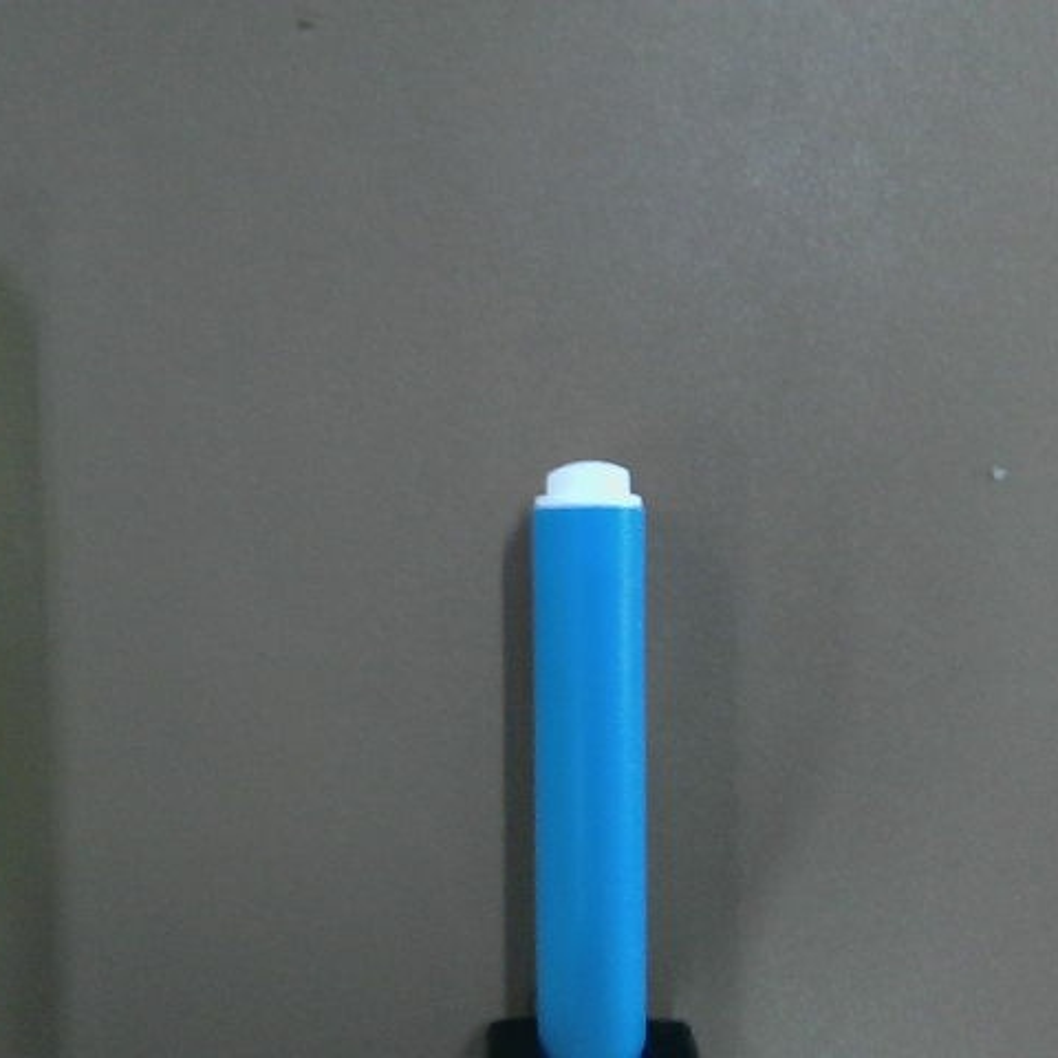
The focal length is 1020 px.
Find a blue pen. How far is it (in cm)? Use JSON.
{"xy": [591, 739], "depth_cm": 13.6}
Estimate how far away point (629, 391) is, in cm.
15.8
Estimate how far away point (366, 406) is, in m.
0.157
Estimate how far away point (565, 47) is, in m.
0.158
